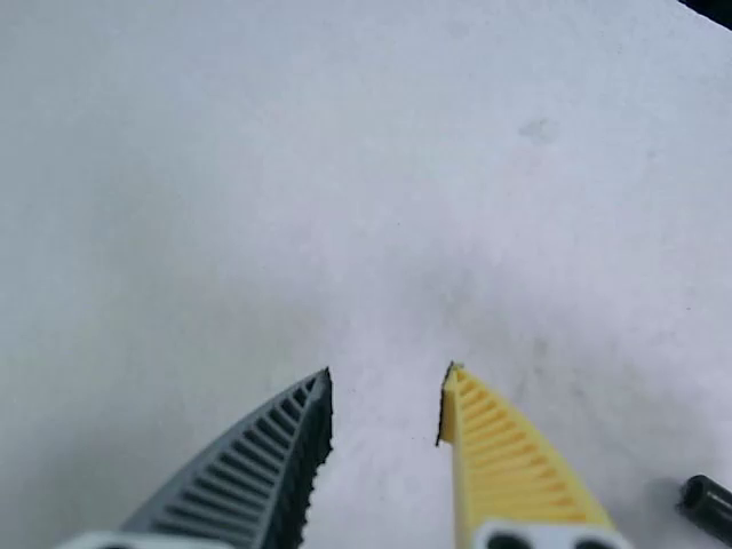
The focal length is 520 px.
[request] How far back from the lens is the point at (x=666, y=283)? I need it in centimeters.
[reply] 24.6
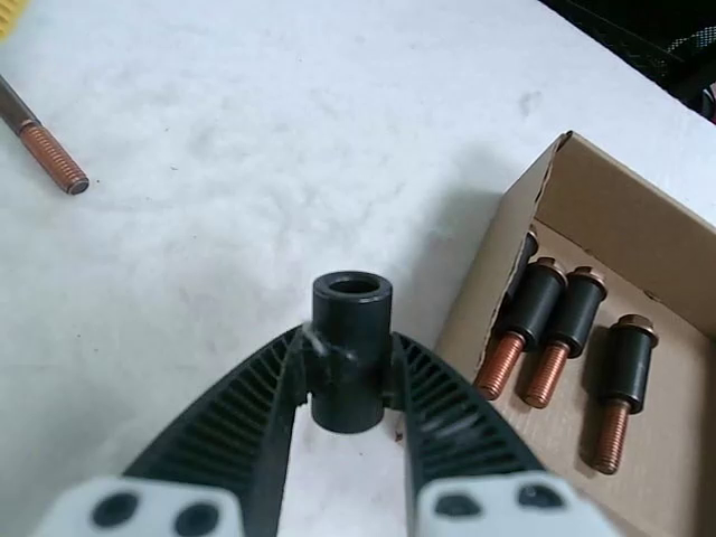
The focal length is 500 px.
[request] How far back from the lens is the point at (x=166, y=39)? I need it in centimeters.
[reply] 23.0
